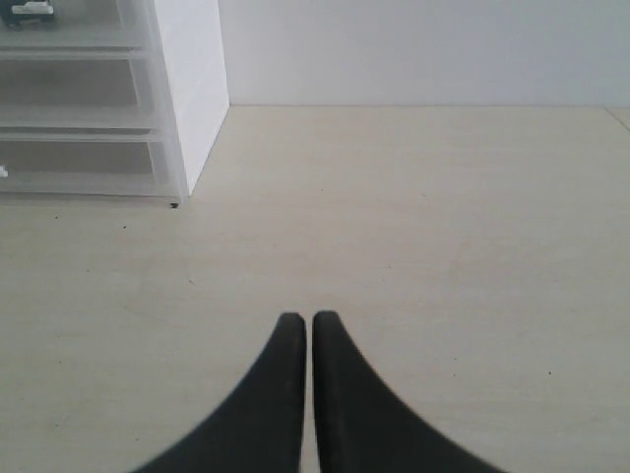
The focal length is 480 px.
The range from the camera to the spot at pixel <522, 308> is 36.2 cm.
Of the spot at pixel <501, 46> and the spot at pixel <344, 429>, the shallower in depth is the spot at pixel <344, 429>.
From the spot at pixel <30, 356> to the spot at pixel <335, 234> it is 24.9 cm.
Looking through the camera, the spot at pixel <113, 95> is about 43.2 cm away.
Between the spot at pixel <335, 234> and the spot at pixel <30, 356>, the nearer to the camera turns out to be the spot at pixel <30, 356>.
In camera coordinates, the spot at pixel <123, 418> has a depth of 29.1 cm.
